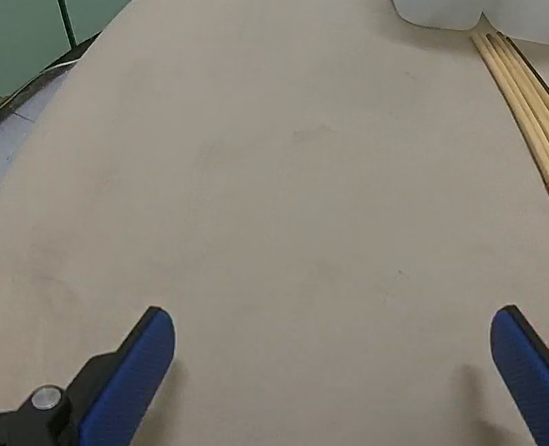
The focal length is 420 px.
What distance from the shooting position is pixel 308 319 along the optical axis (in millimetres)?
138

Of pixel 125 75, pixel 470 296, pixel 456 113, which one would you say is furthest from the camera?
pixel 125 75

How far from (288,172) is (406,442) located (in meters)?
0.117

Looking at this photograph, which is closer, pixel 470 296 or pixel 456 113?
pixel 470 296

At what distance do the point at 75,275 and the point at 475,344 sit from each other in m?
0.149

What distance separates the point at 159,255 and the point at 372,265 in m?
0.080

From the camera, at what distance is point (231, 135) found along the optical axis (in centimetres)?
19.7

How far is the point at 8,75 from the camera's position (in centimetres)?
104.3

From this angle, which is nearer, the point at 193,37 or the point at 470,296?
the point at 470,296

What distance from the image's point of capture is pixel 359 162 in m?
0.181

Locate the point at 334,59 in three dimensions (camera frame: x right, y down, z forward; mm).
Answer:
(34, -97, 236)

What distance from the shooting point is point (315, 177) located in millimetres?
177

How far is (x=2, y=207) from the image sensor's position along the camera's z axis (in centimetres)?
17.7

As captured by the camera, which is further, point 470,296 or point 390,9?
point 390,9

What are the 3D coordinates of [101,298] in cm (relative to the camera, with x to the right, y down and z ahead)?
(-6.5, 2.8, 14.6)

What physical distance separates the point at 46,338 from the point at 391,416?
12.2cm

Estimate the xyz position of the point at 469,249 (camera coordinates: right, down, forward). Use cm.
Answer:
(7.5, 1.1, 15.0)

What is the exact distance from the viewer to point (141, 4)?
1.034 ft

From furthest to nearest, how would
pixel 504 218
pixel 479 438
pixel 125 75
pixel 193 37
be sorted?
1. pixel 193 37
2. pixel 125 75
3. pixel 504 218
4. pixel 479 438

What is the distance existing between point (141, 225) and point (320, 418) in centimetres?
10.1

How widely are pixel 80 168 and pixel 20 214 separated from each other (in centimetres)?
3.8

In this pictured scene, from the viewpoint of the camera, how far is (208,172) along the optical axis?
0.599ft

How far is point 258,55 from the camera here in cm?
24.3
